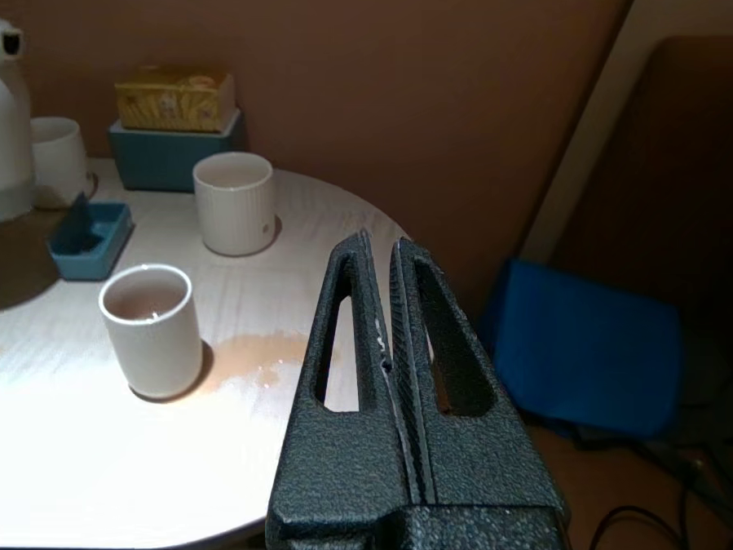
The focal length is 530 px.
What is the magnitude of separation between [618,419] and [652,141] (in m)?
0.40

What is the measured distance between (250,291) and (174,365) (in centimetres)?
16.3

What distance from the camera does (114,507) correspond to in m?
0.38

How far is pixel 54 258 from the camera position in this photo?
55.0 cm

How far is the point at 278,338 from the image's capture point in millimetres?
524

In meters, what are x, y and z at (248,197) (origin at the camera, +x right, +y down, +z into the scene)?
(-0.134, -0.088, 0.583)

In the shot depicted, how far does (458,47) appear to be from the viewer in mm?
725

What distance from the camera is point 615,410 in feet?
2.55

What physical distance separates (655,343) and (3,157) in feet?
2.90

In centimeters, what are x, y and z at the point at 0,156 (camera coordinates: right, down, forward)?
(-33.6, -10.9, 45.8)

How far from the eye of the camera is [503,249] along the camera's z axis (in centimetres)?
95.3

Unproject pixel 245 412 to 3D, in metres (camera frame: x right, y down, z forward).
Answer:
(-0.106, 0.120, 0.450)

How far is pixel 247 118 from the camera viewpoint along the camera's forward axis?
78.9cm

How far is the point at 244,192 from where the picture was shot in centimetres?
57.8

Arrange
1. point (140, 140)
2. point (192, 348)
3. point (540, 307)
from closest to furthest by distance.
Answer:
point (192, 348) < point (140, 140) < point (540, 307)

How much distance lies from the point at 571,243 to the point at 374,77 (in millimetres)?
429

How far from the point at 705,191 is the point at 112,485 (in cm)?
83.9

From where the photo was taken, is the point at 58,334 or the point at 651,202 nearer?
the point at 58,334

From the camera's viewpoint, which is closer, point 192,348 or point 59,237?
point 192,348

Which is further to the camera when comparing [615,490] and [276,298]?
[615,490]

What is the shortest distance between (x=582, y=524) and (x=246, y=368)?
50.1 centimetres

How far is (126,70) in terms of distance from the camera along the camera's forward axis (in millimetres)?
742

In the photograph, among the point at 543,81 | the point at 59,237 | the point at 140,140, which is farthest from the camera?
the point at 543,81
